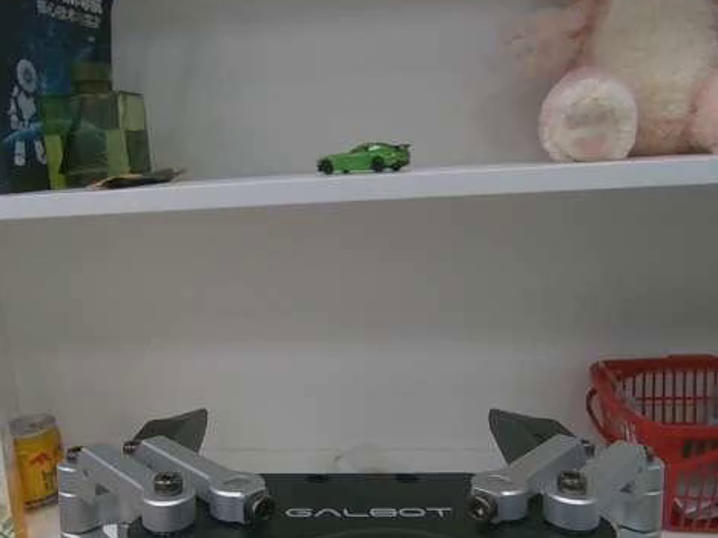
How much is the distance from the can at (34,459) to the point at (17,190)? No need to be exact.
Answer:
292 mm
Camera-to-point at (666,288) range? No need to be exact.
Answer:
696 mm
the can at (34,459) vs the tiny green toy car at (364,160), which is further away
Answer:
the can
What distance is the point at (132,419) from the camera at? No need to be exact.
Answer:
762 mm
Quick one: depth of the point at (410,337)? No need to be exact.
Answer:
720 mm
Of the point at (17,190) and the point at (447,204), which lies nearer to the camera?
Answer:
the point at (17,190)
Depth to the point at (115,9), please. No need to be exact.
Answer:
666 mm
